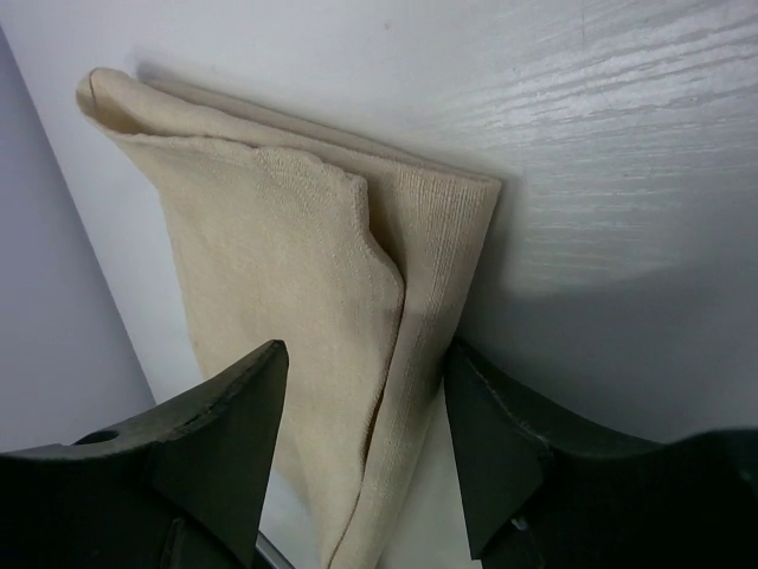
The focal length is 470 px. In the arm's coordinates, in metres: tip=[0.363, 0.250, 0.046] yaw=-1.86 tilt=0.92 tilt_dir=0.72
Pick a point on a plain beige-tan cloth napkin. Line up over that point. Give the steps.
Plain beige-tan cloth napkin: at (322, 240)
Where the gripper would land: (381, 340)
Error right in the image ~ -0.025 m
Error up in the image ~ 0.029 m
Image right, in the arm's axes = (cos(yaw), sin(yaw)) = (cos(-1.86), sin(-1.86)) = (-0.285, -0.958)
Image up, in the arm's axes = (-sin(yaw), cos(yaw)) = (0.958, -0.285)
Move = error right * image right + error up * image up = -0.025 * (-0.285, -0.958) + 0.029 * (0.958, -0.285) = (0.035, 0.016) m
Target = tip + move = (0.363, 0.250) + (0.035, 0.016) = (0.398, 0.266) m
Length of the move = sqrt(0.035**2 + 0.016**2) = 0.038 m
Lined up to begin with (within 0.02 m)? 0.038 >= 0.02, so no
